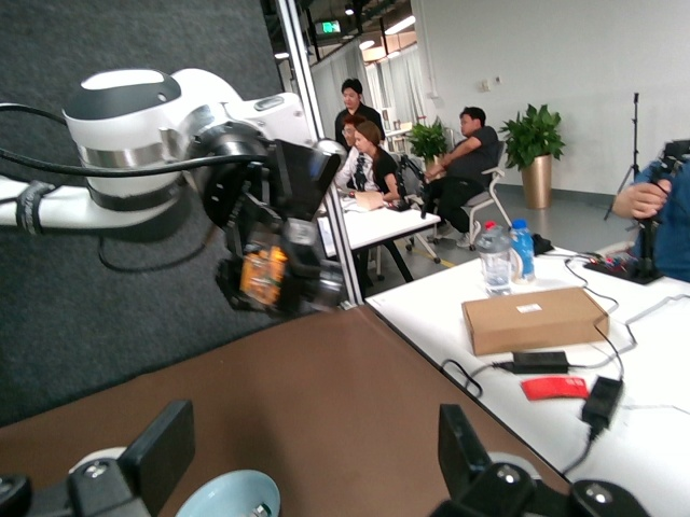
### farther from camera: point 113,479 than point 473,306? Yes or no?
No

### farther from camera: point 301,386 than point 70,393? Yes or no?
No

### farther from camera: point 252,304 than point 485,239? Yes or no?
No

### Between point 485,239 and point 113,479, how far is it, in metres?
1.178 metres or so.

